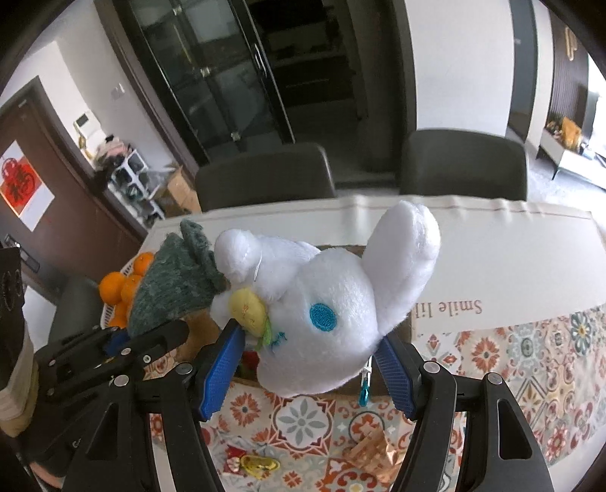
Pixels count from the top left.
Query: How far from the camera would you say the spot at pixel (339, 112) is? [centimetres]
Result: 236.3 centimetres or so.
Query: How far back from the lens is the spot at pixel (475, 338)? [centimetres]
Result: Close to 27.3 centimetres.
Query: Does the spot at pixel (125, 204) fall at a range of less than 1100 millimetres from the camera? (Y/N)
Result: N
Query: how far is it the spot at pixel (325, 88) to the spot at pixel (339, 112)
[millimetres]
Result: Around 417 millimetres, point to point.
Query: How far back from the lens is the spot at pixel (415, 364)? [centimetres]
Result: 7.7 centimetres.
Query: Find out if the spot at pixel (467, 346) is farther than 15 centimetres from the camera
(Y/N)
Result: Y
